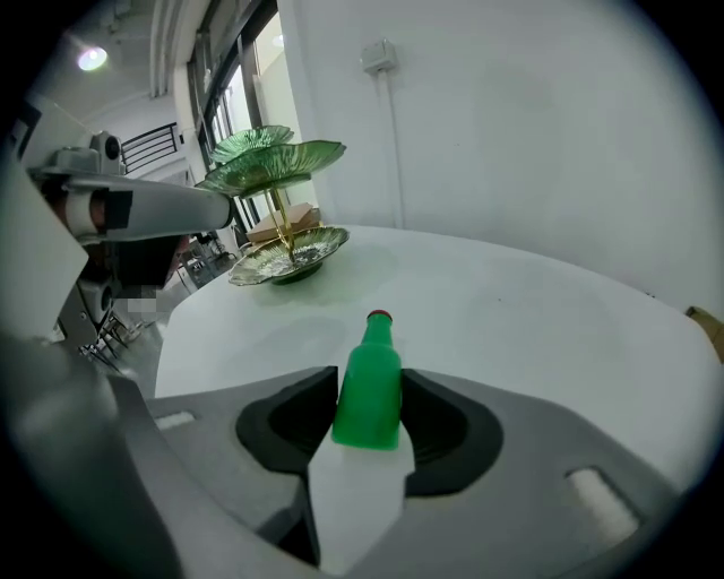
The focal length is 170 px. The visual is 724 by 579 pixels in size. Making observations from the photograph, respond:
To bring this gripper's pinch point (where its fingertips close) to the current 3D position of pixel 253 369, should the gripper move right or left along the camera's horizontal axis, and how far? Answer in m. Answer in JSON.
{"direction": "left", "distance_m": 0.119}

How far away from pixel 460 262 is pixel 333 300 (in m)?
0.21

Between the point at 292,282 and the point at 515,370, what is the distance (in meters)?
0.33

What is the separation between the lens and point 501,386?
106 mm

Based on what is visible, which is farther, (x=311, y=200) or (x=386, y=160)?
(x=311, y=200)

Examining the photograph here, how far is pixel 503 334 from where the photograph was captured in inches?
5.65

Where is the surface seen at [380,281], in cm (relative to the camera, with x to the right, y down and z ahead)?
(2.3, -0.7, 25.7)

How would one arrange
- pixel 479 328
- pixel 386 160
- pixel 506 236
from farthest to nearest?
pixel 386 160 → pixel 506 236 → pixel 479 328

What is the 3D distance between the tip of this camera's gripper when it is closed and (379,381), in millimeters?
19

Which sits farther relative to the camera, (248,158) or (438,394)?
(248,158)

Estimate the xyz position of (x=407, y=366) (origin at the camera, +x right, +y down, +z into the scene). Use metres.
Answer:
(0.038, 0.073, 0.142)

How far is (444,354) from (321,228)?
1.220 feet

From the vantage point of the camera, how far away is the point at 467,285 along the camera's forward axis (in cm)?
21.3

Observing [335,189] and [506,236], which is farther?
[335,189]

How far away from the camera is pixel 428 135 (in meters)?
0.33

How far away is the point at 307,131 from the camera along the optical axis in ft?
1.59

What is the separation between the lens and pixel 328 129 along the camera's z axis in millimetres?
461

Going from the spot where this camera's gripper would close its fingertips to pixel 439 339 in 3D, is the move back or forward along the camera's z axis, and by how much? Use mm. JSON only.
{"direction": "forward", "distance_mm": 52}

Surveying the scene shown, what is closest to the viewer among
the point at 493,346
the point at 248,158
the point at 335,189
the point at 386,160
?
the point at 248,158

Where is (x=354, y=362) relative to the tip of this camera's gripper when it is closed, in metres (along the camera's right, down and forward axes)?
(0.000, -0.002, 0.001)

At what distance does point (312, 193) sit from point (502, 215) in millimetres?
1195

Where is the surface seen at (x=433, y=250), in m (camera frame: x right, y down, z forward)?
(0.130, -0.068, 0.310)

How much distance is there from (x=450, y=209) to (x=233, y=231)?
12.640 ft

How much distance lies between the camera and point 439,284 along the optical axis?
0.744 feet

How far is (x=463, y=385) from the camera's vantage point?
7.5 cm

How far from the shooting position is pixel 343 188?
0.57 m

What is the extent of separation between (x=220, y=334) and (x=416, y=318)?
29.2 cm
